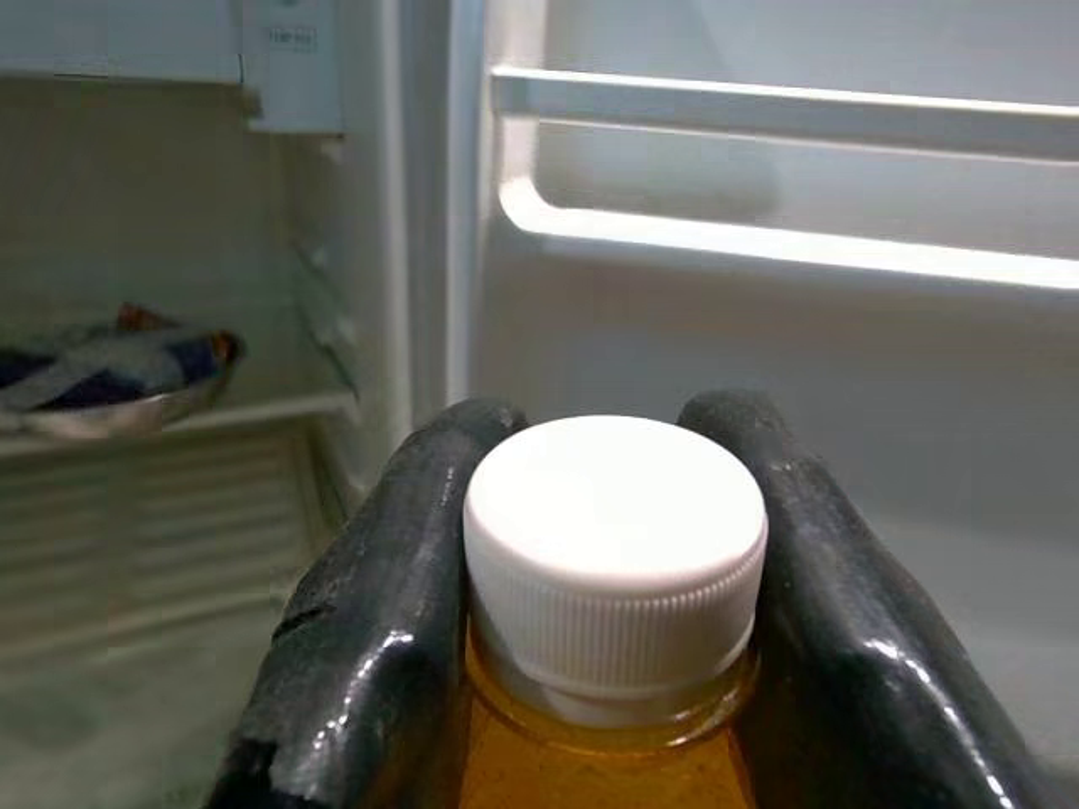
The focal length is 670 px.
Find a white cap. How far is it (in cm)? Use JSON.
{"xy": [616, 530], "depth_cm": 6.1}
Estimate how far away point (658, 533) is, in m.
0.060
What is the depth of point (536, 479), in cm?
6.8
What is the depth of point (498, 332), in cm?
23.3
